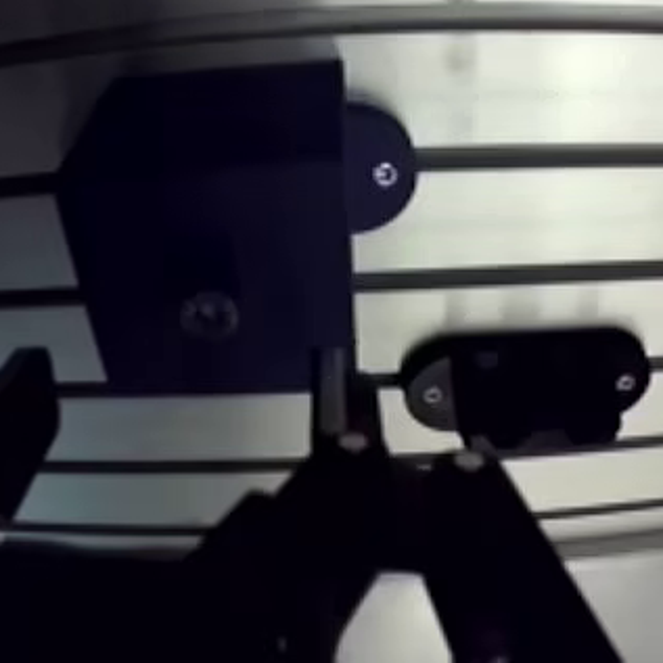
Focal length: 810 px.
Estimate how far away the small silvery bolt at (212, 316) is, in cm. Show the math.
Physical size ≈ 1.5 cm
Edges: (180, 316), (237, 316)
Size in pixels = 237 − 180 = 57 px
Depth = focal length × physical size / size in pixels = 810 × 1.5 / 57 = 21.3 cm
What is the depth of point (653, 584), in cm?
41.1
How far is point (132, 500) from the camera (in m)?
0.38
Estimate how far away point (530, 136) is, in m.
0.26
